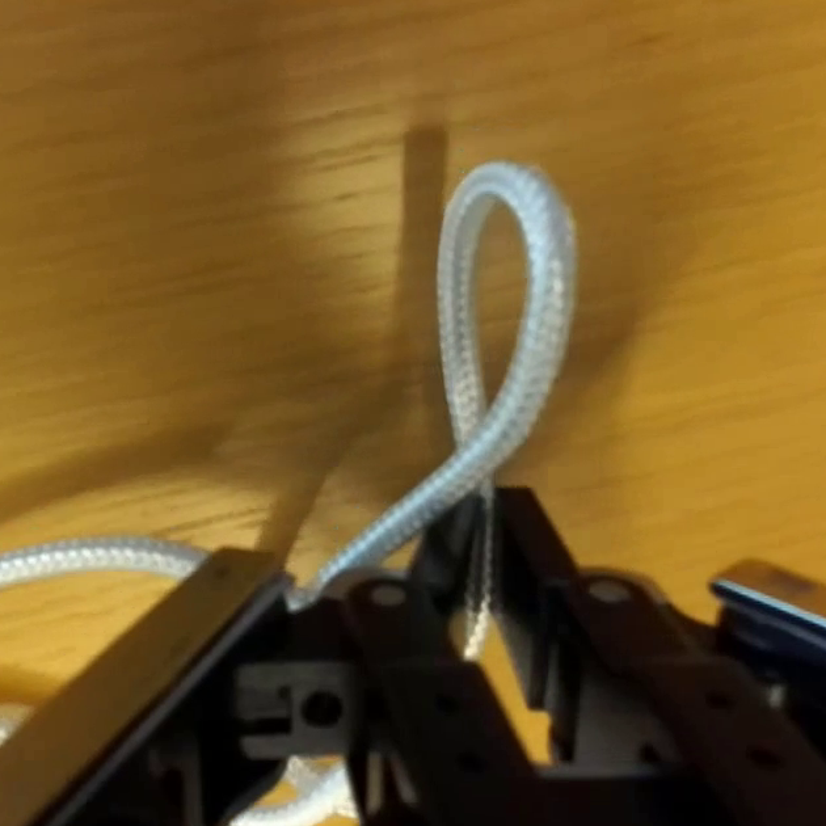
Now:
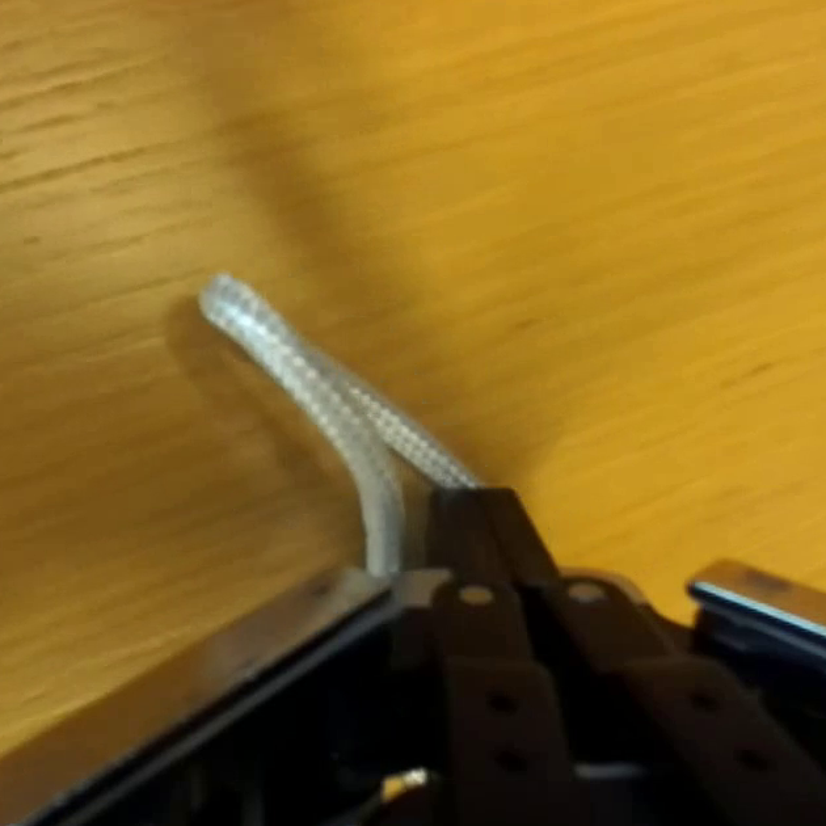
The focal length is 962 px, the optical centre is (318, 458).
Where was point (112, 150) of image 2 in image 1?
out of view
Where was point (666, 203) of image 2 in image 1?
out of view
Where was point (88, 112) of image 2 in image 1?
out of view
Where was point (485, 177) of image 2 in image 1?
out of view
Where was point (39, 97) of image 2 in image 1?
out of view
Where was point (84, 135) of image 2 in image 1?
out of view
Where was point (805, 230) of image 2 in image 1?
out of view
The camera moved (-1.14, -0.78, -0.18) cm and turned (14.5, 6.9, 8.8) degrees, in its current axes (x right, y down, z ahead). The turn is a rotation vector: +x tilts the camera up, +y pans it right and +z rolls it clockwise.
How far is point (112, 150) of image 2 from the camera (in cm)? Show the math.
Match in image 1: out of view, so can't triangulate
Depth by eye: about 15.0 cm
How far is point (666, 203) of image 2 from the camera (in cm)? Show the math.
Match in image 1: out of view, so can't triangulate
Depth by eye: about 18.0 cm
